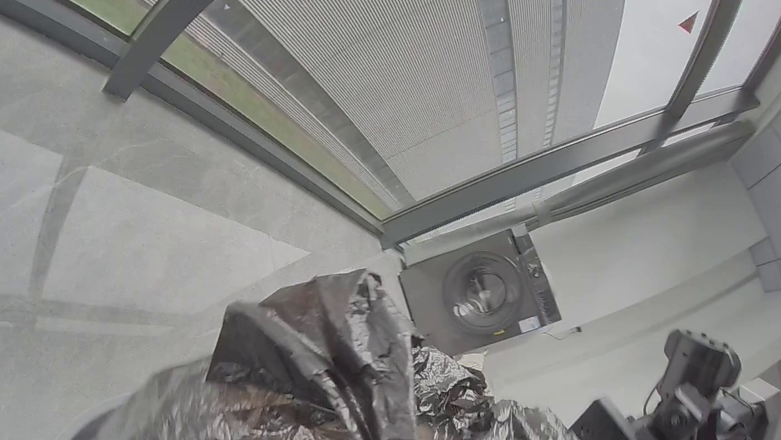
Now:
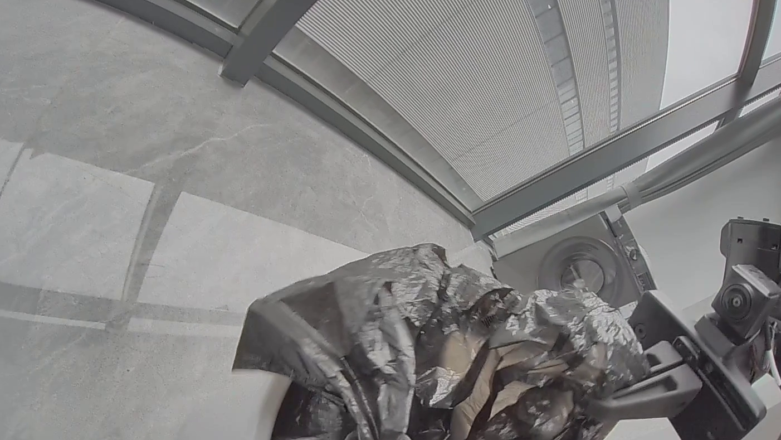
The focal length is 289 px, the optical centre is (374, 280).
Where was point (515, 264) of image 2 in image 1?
[422, 270]
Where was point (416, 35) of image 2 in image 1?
[314, 47]
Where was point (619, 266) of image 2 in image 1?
[521, 283]
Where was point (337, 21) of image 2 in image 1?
[230, 30]
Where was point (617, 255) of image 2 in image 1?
[520, 271]
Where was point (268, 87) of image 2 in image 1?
[153, 97]
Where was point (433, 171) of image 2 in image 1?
[337, 181]
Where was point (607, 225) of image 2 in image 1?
[512, 241]
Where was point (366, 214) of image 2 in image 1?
[245, 233]
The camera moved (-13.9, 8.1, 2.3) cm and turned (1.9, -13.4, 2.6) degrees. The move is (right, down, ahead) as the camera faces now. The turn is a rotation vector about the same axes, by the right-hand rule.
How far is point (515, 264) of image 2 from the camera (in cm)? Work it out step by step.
Match in image 1: (422, 270)
Lens distortion: too large to triangulate
Depth by eye ≈ 156.0 cm
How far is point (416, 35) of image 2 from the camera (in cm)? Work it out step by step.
Match in image 1: (314, 47)
Lens distortion: too large to triangulate
Depth by eye ≈ 61.1 cm
